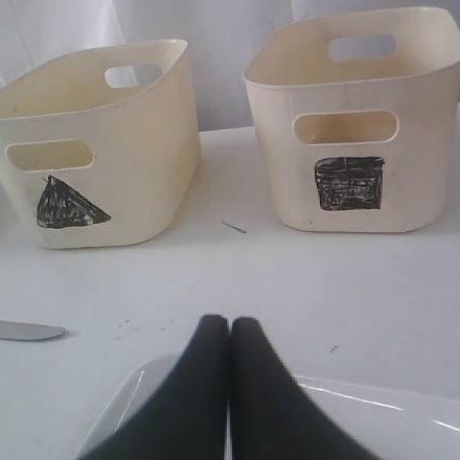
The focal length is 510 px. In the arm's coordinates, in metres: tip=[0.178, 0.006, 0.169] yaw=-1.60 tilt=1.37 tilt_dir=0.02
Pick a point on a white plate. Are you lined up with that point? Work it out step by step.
White plate: pixel (397, 421)
Where the gripper would land, going straight down: below the image
Error right in the image ~ 0.068 m
Error up in the image ~ 0.123 m
Image right, in the arm's axes = (cos(yaw), sin(yaw)) = (cos(-1.60), sin(-1.60)) = (-0.029, -1.000)
Image up, in the arm's axes = (-sin(yaw), cos(yaw)) = (1.000, -0.029)
Move = error right * image right + error up * image up = 0.068 * (-0.029, -1.000) + 0.123 * (1.000, -0.029) = (0.121, -0.072) m
Target = tip + move = (0.178, 0.006) + (0.121, -0.072) = (0.299, -0.066) m
Length of the move = sqrt(0.121**2 + (-0.072)**2) = 0.141 m
Lined up (within 0.02 m)? 0.141 >= 0.02, so no
